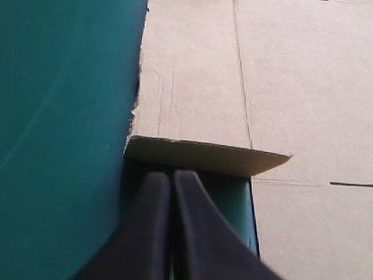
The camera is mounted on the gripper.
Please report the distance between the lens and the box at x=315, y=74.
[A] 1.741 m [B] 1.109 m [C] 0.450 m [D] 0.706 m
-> [C] 0.450 m
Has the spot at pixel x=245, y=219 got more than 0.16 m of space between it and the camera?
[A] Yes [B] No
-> [A] Yes
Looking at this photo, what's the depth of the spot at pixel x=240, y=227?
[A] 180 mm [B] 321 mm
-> [B] 321 mm
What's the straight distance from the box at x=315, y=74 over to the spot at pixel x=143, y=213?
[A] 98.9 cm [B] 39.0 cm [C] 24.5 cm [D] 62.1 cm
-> [B] 39.0 cm
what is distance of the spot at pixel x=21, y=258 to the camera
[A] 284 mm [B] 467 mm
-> [A] 284 mm
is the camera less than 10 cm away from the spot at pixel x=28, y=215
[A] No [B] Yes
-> [A] No
